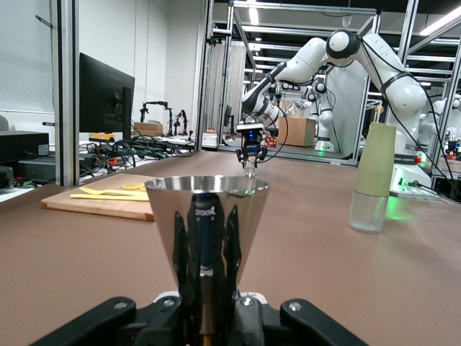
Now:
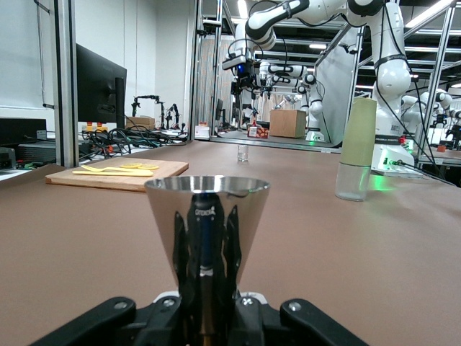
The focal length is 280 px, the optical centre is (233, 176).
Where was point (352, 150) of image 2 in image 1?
[368, 178]
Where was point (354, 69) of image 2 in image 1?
[366, 77]
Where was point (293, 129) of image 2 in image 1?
[302, 138]
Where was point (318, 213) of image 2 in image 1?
[330, 252]
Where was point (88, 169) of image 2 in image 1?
[87, 191]
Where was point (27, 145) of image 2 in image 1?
[27, 162]
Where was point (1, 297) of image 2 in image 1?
out of view
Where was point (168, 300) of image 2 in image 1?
on the gripper
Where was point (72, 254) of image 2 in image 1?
[54, 313]
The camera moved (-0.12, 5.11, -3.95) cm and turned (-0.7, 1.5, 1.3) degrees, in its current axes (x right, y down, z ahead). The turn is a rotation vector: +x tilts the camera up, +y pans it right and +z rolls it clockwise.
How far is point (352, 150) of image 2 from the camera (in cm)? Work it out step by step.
Same point in image 1: (368, 178)
Lens distortion: small
With the camera's turn undone = (368, 178) rotated by (0.7, -1.5, -1.3) degrees = (359, 172)
Disparity in y = 172 - 150 = 22 px
Pixels from centre = 172 - 176 = -4 px
Depth = (focal length * move down - pixels from centre * move ahead) / disparity = (280 * 5.11 - (-4) * (-3.95)) / 22 = (1430.8 - 15.8) / 22 = 1415 / 22 = 64.3 cm
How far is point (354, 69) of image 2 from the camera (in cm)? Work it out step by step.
Same point in image 1: (366, 77)
Lens distortion: small
With the camera's turn undone = (366, 77) rotated by (0.7, -1.5, -1.3) degrees = (355, 71)
Disparity in y = 71 - 69 = 2 px, too small to triangulate
Depth ~ 232.3 cm
